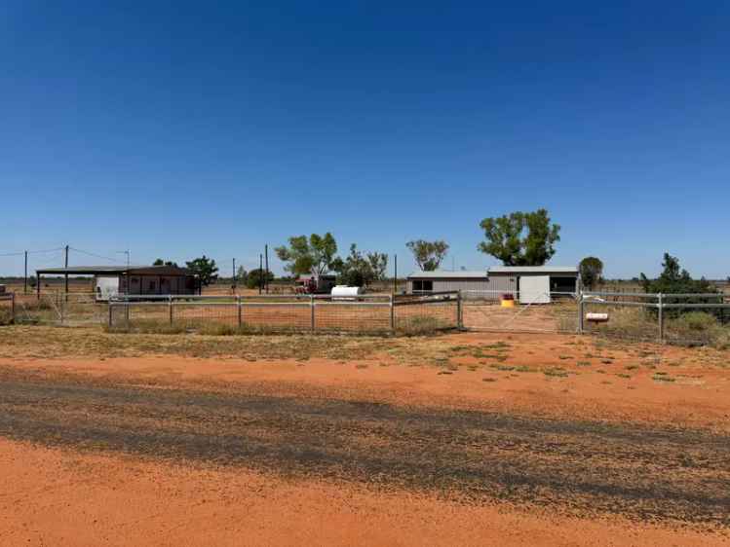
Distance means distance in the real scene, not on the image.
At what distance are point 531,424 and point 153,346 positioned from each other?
442 inches

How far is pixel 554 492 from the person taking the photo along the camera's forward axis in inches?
169

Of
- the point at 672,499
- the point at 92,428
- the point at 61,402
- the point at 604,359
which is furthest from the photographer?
the point at 604,359

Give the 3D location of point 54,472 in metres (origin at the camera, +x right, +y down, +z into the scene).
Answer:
(-2.94, 1.89, 4.82)

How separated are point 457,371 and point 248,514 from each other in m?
6.74

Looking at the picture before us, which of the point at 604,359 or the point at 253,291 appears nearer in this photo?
the point at 604,359

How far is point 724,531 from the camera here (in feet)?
11.9

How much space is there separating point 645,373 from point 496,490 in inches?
273

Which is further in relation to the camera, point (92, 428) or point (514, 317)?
point (514, 317)

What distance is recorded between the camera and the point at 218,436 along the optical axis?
591cm

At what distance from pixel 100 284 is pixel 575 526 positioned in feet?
153

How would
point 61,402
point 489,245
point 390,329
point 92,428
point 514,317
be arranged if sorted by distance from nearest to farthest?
point 92,428
point 61,402
point 390,329
point 514,317
point 489,245

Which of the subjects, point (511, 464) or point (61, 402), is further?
point (61, 402)

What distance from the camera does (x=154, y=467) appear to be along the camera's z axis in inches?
194

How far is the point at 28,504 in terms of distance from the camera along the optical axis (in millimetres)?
4176

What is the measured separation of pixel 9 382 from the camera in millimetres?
9283

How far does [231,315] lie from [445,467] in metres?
22.0

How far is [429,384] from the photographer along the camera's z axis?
29.0ft

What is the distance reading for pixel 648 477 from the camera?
460 cm

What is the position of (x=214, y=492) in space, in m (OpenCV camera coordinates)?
(-1.29, 1.88, 4.38)

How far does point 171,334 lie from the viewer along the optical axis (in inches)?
689

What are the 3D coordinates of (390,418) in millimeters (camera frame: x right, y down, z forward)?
(333, 1900, 6691)

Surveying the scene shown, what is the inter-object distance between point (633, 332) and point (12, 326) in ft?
75.2
